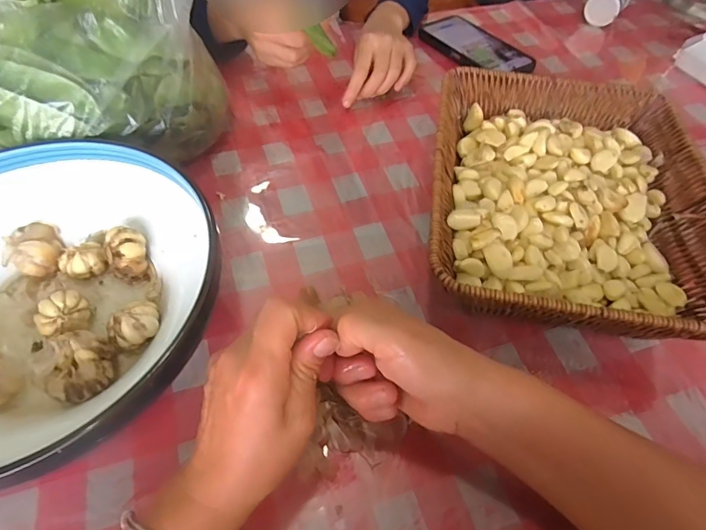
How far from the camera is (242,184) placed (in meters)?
0.454

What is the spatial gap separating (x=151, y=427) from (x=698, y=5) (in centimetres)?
95.7

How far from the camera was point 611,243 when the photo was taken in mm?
379

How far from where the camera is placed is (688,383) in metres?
0.344

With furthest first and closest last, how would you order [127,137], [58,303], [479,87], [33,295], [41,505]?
1. [479,87]
2. [127,137]
3. [33,295]
4. [58,303]
5. [41,505]

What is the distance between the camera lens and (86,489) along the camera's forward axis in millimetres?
289

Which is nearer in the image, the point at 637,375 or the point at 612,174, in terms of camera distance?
the point at 637,375

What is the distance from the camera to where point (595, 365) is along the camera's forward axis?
0.348 metres

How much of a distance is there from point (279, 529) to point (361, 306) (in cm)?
15.5

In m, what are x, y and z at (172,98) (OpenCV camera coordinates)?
(-0.169, -0.156, 0.404)

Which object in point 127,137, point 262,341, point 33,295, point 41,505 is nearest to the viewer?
point 262,341

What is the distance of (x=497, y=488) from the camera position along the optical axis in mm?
295

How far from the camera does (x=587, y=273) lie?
1.179 ft

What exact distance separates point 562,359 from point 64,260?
41.5 cm

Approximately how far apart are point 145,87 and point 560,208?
391 mm

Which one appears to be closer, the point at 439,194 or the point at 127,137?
the point at 439,194

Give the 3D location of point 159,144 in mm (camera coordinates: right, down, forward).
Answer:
(-185, -115, 413)

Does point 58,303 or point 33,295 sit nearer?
point 58,303

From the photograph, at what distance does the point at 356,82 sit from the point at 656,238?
35.5 cm

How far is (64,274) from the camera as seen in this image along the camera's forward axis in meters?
0.358

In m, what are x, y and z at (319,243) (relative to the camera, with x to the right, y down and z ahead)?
(-0.032, -0.021, 0.412)

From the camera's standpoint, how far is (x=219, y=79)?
0.476 meters

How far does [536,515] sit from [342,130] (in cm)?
41.6
